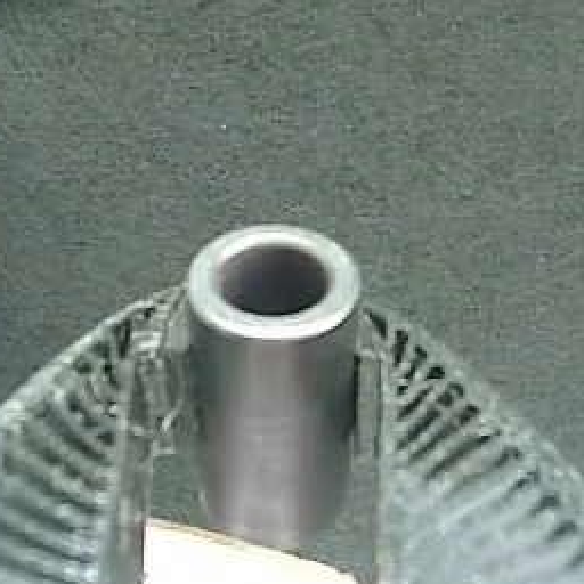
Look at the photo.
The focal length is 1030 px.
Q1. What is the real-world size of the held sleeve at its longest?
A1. 1.6 inches, roughly.

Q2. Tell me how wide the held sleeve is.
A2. Looks like 0.8 inches.

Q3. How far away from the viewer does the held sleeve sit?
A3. Somewhere near 4.7 inches.

